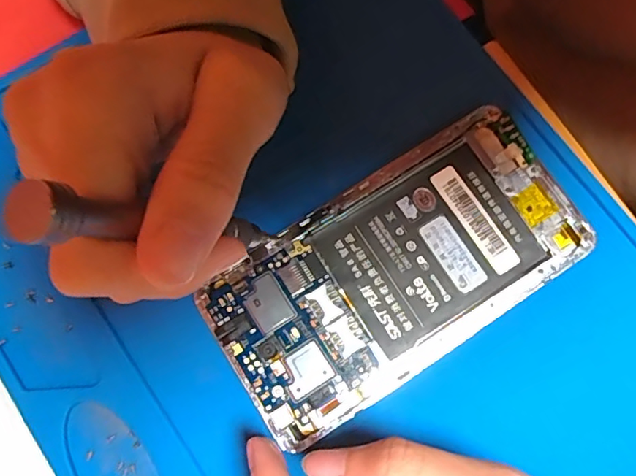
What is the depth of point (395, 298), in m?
0.19
